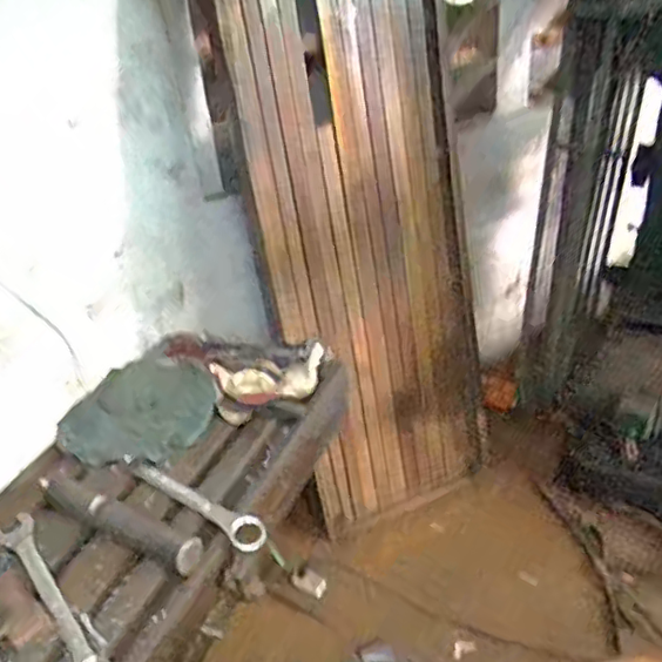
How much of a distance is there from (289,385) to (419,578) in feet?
3.323

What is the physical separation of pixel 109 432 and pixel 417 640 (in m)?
1.128

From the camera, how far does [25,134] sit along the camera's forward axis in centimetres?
140.1

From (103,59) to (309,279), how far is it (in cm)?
61.7

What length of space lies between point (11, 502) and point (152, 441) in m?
0.148

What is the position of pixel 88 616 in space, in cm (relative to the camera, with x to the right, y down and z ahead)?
(-20.3, 24.0, 58.5)

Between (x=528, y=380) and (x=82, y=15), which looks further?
(x=528, y=380)

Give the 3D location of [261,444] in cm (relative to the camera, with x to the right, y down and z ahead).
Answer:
(-7.5, 12.2, 75.1)

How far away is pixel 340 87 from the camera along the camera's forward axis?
4.639ft

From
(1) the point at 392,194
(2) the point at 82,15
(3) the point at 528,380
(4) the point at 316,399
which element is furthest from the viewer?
(3) the point at 528,380

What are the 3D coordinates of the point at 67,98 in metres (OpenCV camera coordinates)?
(-0.533, -0.471, 1.411)

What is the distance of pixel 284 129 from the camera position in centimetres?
141.2

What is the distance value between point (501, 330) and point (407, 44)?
113.9cm

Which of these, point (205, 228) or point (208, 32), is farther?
point (205, 228)

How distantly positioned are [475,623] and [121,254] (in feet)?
3.825

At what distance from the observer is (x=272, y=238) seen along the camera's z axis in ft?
4.884

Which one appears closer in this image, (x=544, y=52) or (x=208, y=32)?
(x=208, y=32)

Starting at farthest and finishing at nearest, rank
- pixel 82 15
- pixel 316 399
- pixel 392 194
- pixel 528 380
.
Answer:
pixel 528 380 > pixel 392 194 > pixel 82 15 > pixel 316 399

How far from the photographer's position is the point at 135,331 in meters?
1.633

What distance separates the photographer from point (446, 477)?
1894mm

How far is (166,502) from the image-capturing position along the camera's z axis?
27.07 inches

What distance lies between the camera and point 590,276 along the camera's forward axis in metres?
1.610

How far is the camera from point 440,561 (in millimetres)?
1673
